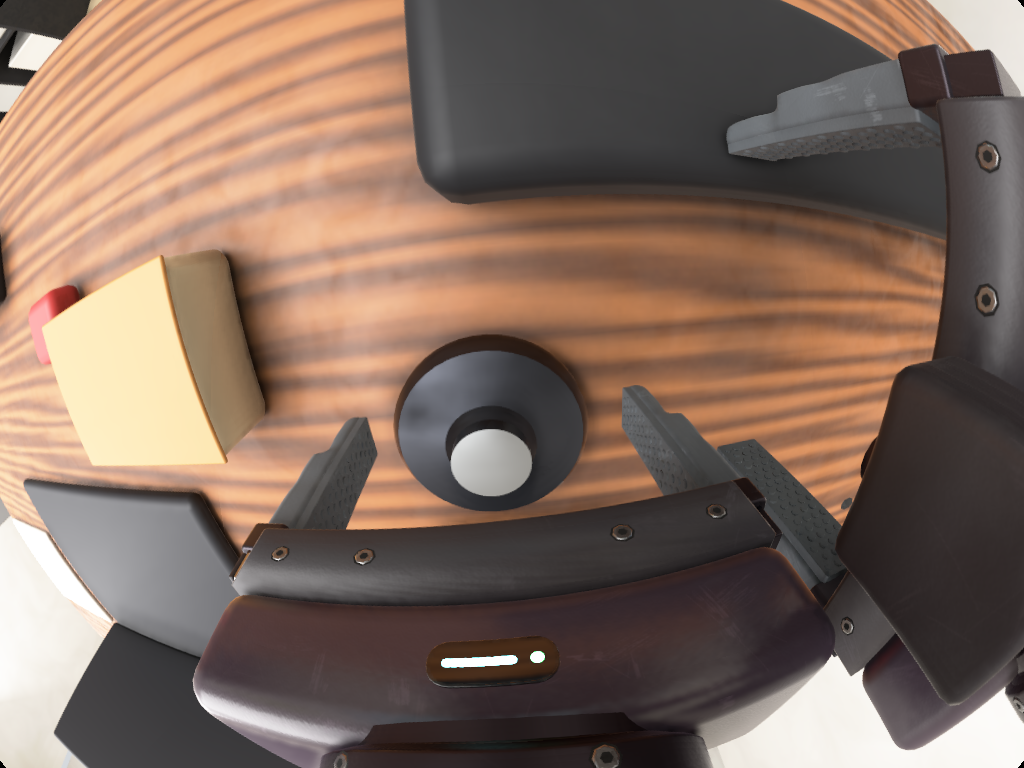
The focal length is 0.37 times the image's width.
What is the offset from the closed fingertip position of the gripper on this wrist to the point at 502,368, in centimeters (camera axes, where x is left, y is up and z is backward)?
(-0.3, 2.4, -0.8)

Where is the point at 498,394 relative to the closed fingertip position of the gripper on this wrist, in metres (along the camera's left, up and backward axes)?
(-0.001, 0.012, -0.009)

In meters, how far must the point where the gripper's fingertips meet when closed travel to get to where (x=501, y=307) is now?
0.05

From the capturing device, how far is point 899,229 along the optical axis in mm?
162

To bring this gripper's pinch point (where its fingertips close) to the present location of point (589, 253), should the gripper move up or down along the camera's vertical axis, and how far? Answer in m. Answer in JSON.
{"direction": "up", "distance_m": 0.077}

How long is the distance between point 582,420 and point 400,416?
8.9 centimetres

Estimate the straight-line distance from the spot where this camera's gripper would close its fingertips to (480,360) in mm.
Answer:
29

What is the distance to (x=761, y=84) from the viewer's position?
0.09 meters

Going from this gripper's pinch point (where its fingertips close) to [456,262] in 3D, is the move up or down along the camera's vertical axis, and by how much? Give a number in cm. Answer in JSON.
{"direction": "up", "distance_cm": 7.2}

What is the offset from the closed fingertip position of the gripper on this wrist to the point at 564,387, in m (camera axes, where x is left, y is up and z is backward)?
(-0.031, 0.015, -0.015)

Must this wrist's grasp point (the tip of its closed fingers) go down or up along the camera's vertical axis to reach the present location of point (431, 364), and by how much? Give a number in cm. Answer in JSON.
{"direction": "up", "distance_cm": 2.6}

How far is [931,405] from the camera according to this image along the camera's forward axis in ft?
0.08

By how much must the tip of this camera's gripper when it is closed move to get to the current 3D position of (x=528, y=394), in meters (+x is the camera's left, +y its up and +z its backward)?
(-0.014, 0.012, -0.011)

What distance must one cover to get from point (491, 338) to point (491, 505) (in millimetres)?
91

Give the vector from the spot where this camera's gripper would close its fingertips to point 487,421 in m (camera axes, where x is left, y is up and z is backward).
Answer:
(0.004, 0.000, -0.004)

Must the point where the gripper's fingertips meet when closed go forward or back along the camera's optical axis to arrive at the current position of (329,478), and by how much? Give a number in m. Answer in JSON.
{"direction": "back", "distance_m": 0.047}

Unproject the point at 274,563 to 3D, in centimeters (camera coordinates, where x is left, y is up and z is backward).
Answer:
(5.0, -3.8, -6.3)

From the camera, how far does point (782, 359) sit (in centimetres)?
19.5

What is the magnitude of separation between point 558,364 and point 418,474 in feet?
0.30

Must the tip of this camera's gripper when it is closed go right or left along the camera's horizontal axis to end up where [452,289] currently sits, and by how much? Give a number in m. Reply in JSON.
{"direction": "left", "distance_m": 0.021}
